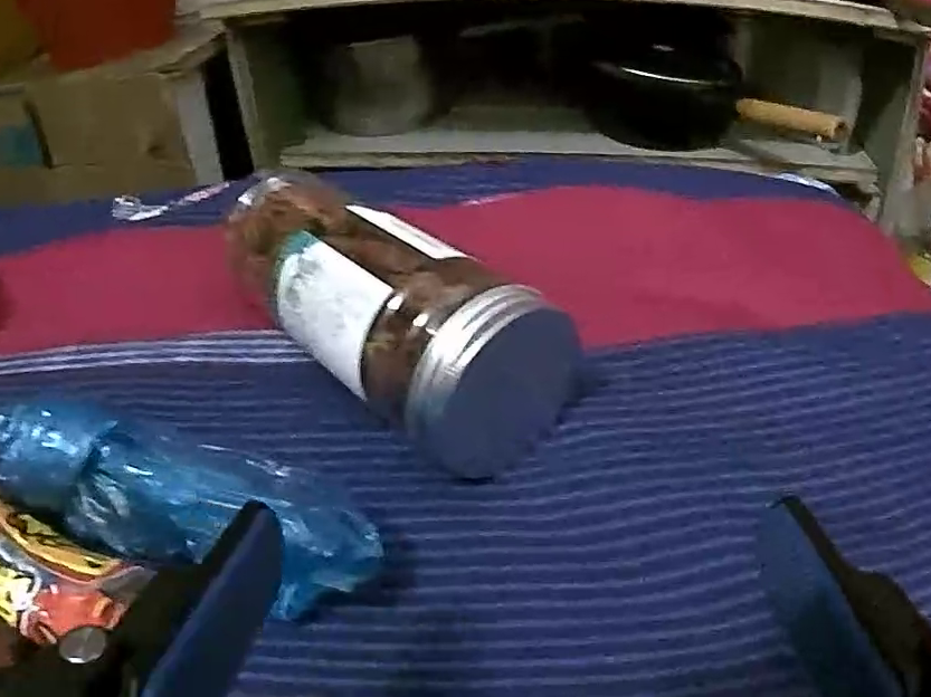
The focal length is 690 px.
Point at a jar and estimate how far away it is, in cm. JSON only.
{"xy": [462, 354], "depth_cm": 18.0}
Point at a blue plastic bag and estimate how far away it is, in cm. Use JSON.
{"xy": [133, 490], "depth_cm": 15.9}
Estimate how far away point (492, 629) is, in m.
0.166
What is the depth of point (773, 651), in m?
0.153
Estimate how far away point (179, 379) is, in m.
0.247
